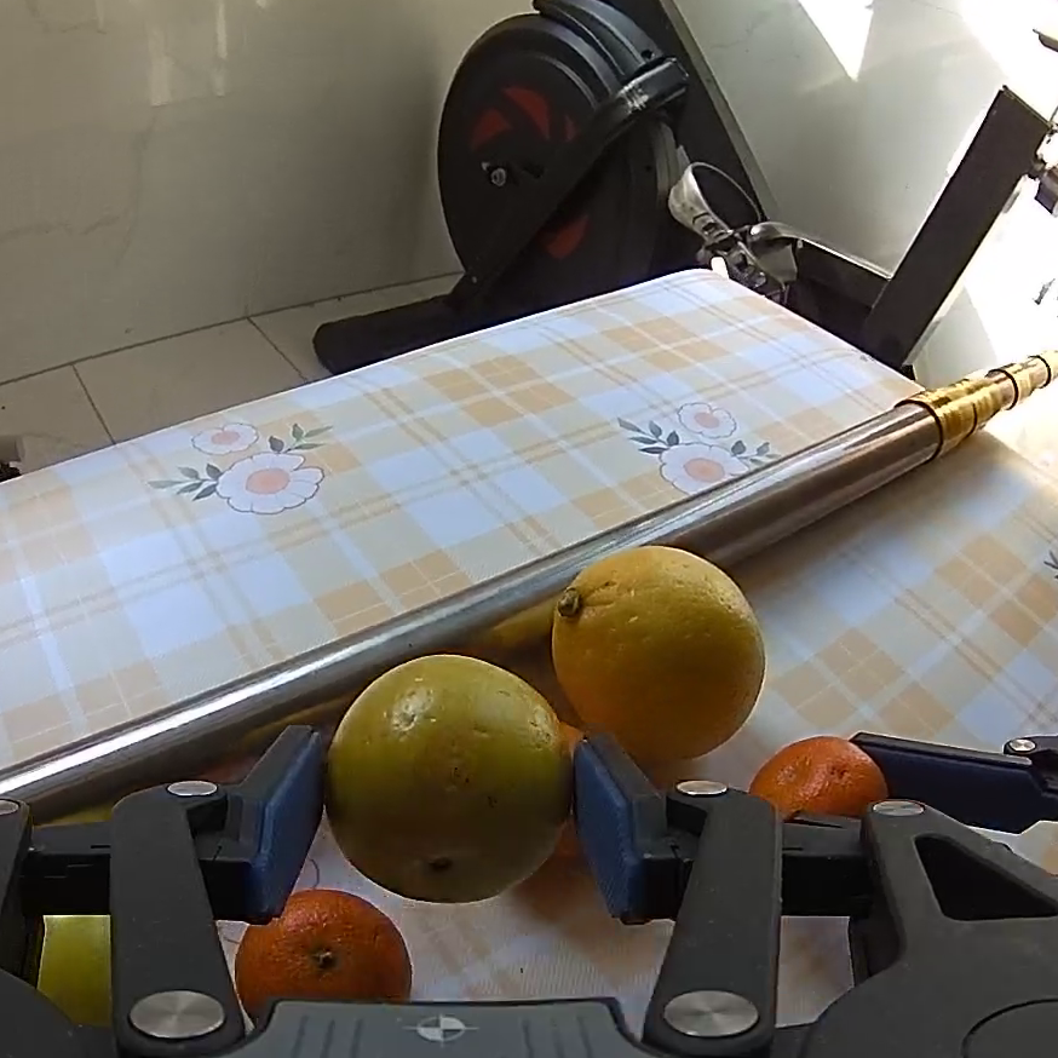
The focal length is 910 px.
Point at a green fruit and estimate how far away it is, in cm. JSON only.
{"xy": [449, 777], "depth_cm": 13.3}
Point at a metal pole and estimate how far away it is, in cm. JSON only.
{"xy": [914, 440], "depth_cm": 35.1}
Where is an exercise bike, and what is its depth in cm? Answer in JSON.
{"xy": [591, 138], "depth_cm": 100.3}
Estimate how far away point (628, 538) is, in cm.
27.5
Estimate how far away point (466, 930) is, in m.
0.21
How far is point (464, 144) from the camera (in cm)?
124.1
